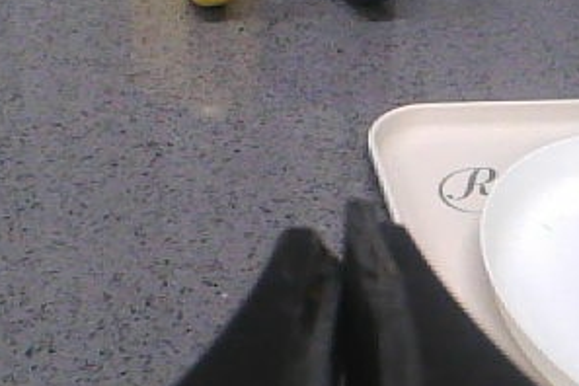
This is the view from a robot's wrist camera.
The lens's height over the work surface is 0.252 m.
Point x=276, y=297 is 0.182 m above the work surface.
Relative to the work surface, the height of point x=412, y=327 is 0.187 m.
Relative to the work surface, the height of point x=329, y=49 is 0.000 m.
